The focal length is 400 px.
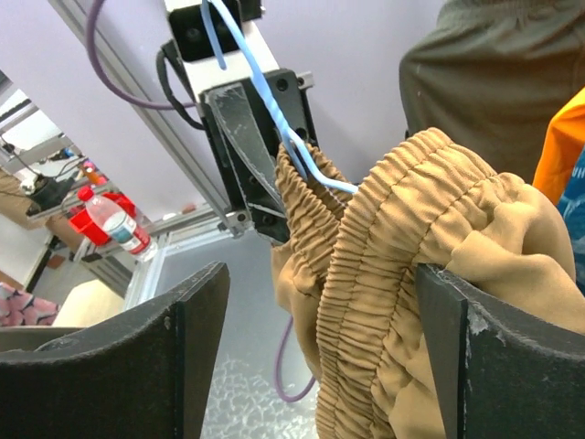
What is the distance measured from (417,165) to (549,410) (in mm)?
98

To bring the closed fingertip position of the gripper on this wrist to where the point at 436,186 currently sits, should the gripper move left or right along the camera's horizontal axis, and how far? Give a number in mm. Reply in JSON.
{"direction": "right", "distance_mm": 40}

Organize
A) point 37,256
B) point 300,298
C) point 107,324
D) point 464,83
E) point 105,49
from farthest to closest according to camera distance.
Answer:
point 37,256, point 105,49, point 464,83, point 300,298, point 107,324

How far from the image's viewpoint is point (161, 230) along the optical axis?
1186 millimetres

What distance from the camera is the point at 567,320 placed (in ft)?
0.41

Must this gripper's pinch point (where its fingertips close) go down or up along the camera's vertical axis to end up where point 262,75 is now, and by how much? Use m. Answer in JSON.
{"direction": "up", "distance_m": 0.107}

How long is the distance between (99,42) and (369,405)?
0.70 meters

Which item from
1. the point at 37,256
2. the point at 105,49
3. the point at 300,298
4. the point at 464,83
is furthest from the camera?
the point at 37,256

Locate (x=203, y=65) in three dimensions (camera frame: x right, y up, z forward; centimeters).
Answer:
(-5.7, 9.9, 26.2)

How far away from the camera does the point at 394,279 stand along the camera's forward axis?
0.14m

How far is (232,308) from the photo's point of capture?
80.5 centimetres

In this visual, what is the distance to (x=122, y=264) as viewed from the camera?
132.8cm

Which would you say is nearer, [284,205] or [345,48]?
[284,205]

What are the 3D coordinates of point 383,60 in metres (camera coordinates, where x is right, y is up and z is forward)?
(0.164, 0.285, 0.705)

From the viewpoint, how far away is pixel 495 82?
43.2 cm

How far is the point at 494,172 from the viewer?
148 mm

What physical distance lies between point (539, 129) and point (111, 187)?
1302 mm

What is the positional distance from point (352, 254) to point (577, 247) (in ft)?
1.01

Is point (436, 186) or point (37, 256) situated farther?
point (37, 256)

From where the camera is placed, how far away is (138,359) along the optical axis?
80mm

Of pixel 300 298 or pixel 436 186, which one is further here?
pixel 300 298

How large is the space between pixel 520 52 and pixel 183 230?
87.2cm

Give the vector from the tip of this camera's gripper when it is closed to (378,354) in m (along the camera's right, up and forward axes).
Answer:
(0.022, -0.034, 0.001)

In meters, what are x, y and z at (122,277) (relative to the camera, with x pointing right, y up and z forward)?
(-0.556, -0.192, 1.353)

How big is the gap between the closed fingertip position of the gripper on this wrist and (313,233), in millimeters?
48

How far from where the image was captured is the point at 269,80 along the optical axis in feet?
0.81

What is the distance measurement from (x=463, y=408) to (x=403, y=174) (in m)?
0.08
